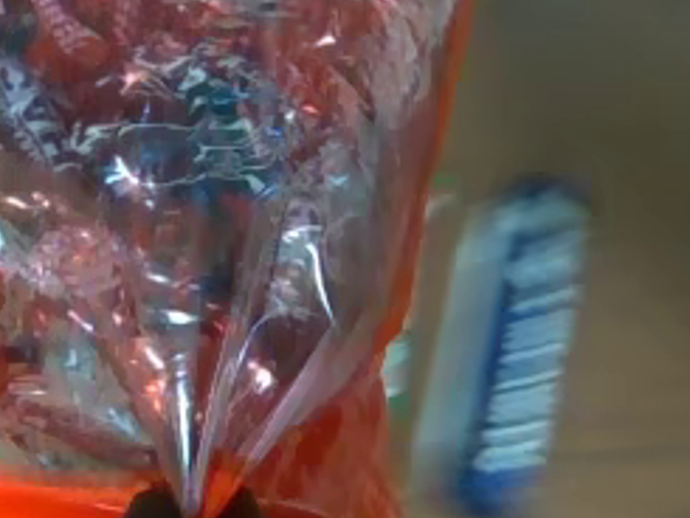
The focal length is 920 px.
The distance from the camera to pixel (x=635, y=57) is 43.8 cm.
The distance from the camera to pixel (x=539, y=150) is 42.2 cm.
The distance from the camera to pixel (x=635, y=280) is 40.5 cm.
